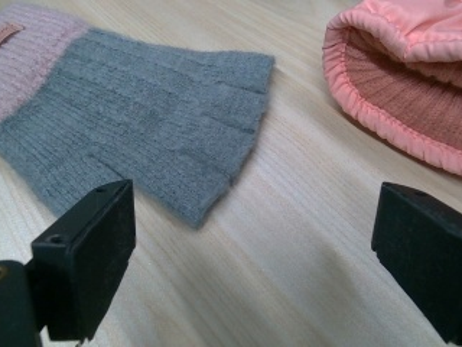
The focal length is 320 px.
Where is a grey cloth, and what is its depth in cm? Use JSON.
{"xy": [143, 112], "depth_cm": 14.6}
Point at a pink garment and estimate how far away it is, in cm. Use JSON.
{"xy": [426, 60], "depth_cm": 11.1}
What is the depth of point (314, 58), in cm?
16.9
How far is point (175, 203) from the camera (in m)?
0.129
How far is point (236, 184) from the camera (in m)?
0.136
